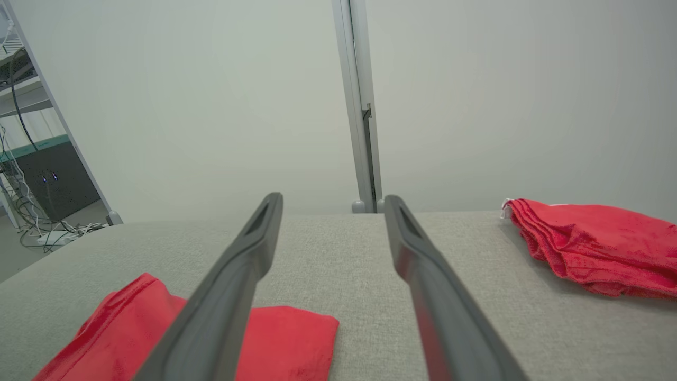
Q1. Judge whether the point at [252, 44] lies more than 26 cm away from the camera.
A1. Yes

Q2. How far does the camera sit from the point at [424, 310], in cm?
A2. About 6.8 cm

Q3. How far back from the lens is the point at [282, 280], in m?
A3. About 0.308 m

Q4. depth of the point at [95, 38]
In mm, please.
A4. About 724 mm

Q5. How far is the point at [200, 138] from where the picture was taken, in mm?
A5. About 784 mm

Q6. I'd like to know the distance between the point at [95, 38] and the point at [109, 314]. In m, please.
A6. About 0.902 m

